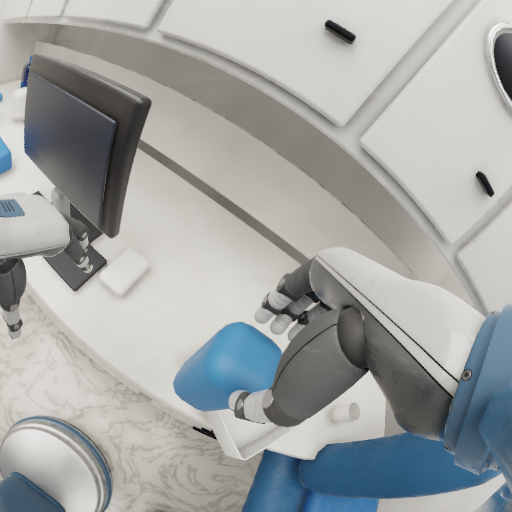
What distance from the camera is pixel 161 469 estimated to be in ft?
2.597

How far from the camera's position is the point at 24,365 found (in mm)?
691

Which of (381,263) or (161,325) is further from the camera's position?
(381,263)

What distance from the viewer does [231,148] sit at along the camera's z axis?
83.0 centimetres

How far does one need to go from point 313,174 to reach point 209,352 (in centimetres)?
97.9

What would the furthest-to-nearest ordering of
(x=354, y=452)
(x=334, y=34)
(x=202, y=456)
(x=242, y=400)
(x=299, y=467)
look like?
(x=202, y=456)
(x=299, y=467)
(x=354, y=452)
(x=334, y=34)
(x=242, y=400)

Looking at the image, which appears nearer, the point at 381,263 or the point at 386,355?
the point at 386,355

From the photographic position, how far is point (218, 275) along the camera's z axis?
0.764 metres

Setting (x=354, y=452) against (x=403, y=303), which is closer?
(x=403, y=303)

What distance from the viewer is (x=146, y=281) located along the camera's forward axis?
1.972 ft

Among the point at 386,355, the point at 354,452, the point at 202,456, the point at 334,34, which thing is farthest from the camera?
the point at 202,456

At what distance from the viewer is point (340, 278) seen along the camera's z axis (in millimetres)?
119

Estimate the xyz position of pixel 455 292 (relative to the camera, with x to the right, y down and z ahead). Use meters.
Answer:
(1.299, 0.238, 1.058)

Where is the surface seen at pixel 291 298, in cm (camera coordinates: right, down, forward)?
(3.6, 4.3, 22.4)

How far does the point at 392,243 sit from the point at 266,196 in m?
0.724

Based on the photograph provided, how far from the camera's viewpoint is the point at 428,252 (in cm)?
100.4

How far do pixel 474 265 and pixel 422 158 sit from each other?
323mm

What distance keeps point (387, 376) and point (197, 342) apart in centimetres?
58.3

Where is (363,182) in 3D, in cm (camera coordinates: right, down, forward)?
(50.5, -34.5, 94.4)

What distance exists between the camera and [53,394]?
0.722 m

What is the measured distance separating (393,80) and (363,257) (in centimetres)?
41.0

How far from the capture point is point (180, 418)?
3.085 ft

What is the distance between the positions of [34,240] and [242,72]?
45.6 cm
